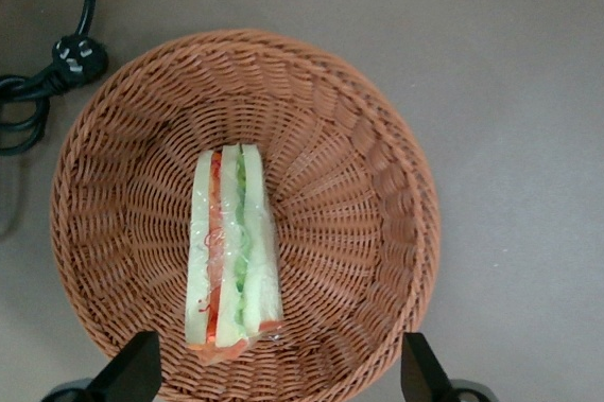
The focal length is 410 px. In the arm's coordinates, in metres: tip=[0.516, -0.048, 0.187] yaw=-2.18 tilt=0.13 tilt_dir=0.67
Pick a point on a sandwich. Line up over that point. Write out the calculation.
Sandwich: pixel (231, 249)
Going straight down, the gripper lands at: (324, 245)
Error right in the picture ≈ -0.052 m
Error up in the picture ≈ 0.013 m
Picture right, in the arm's axes = (cos(yaw), sin(yaw)) = (cos(-2.18), sin(-2.18)) = (-0.572, -0.820)
Picture up, in the arm's axes = (-sin(yaw), cos(yaw)) = (0.820, -0.572)
Move = error right × picture right + error up × picture up = -0.052 × (-0.572, -0.820) + 0.013 × (0.820, -0.572) = (0.040, 0.035) m
Goal = tip + move = (0.516, -0.048) + (0.040, 0.035) = (0.556, -0.013) m
Length of the move = √(0.040² + 0.035²) = 0.053 m
Lined up before the move (within 0.02 m)? 0.053 ≥ 0.02, so no
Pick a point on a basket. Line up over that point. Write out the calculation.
Basket: pixel (365, 160)
Going straight down, the gripper lands at: (324, 245)
Error right in the picture ≈ 0.032 m
Error up in the picture ≈ 0.068 m
Picture right, in the arm's axes = (cos(yaw), sin(yaw)) = (cos(-2.18), sin(-2.18)) = (-0.572, -0.820)
Picture up, in the arm's axes = (-sin(yaw), cos(yaw)) = (0.820, -0.572)
Move = error right × picture right + error up × picture up = 0.032 × (-0.572, -0.820) + 0.068 × (0.820, -0.572) = (0.037, -0.065) m
Goal = tip + move = (0.516, -0.048) + (0.037, -0.065) = (0.553, -0.113) m
Length of the move = √(0.037² + (-0.065)²) = 0.075 m
Lined up before the move (within 0.02 m)? 0.075 ≥ 0.02, so no
